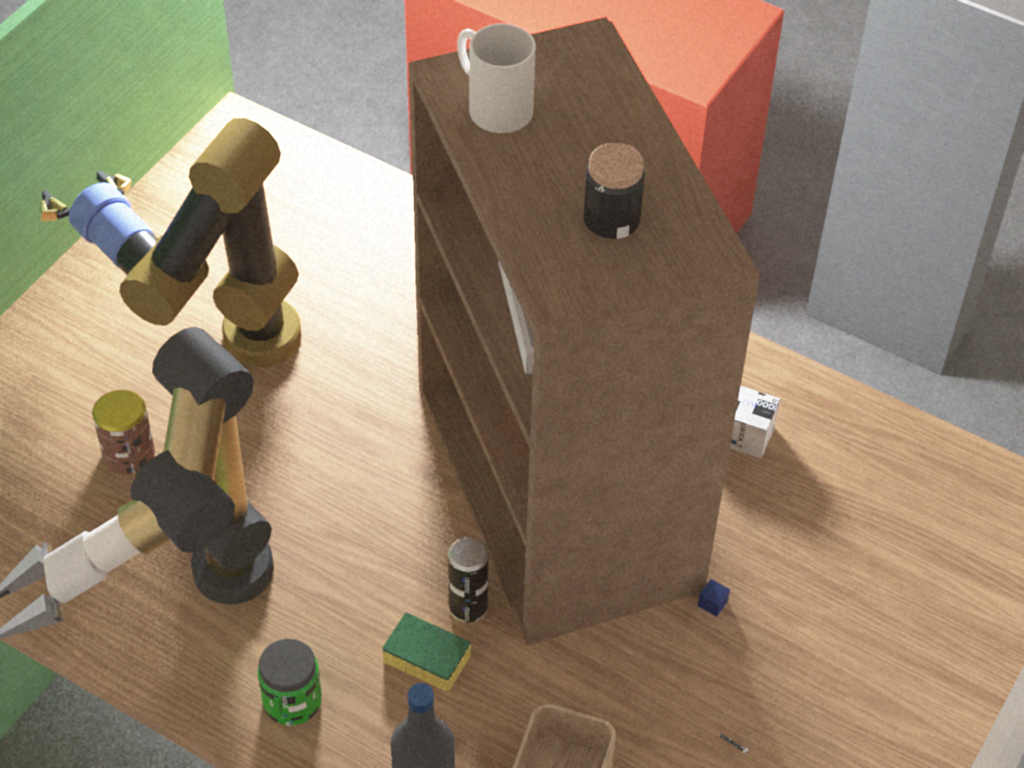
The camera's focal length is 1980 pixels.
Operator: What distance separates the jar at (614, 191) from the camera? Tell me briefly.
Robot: Around 2.17 metres.
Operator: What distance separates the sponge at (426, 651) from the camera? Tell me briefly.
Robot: Around 2.59 metres.
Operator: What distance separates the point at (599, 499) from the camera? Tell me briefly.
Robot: Around 2.43 metres.
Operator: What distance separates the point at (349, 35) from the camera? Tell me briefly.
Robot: Around 4.74 metres.
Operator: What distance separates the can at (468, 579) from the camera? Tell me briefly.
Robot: Around 2.57 metres.
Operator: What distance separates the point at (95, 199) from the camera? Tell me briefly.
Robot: Around 2.83 metres.
